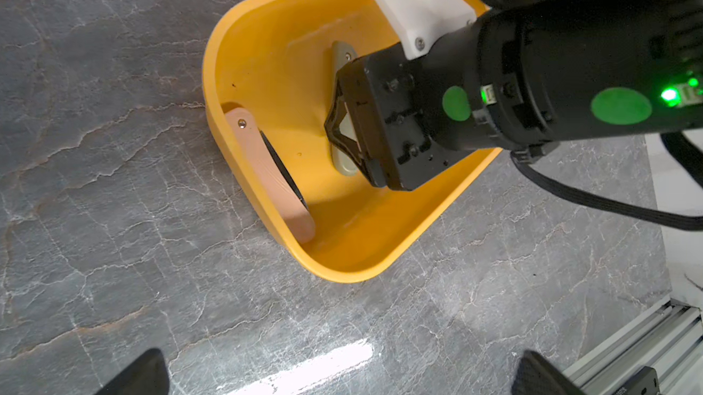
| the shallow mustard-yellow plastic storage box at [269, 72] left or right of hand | left |
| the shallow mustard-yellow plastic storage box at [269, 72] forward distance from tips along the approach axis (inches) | 8 |
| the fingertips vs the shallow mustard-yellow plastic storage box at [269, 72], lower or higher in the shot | lower |
